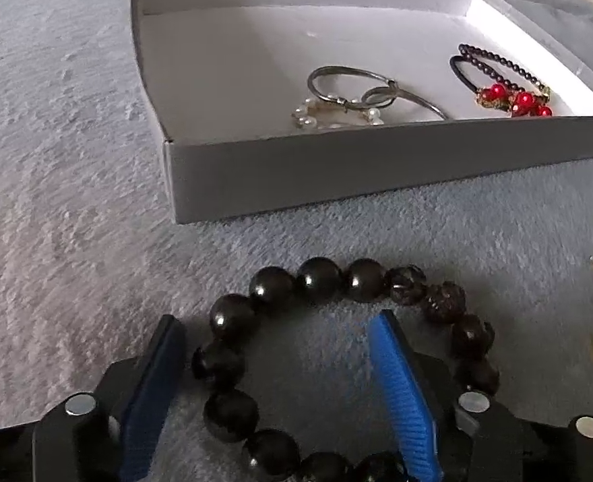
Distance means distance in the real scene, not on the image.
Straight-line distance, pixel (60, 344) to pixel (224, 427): five centimetres.
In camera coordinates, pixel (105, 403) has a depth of eight centimetres.
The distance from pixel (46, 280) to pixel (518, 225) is nineteen centimetres.
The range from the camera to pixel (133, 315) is twelve centimetres.
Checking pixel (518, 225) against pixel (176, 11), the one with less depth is pixel (518, 225).
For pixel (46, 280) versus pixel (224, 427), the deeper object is pixel (46, 280).
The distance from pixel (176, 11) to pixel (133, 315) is twenty-two centimetres.
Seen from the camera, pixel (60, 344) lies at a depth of eleven centimetres.
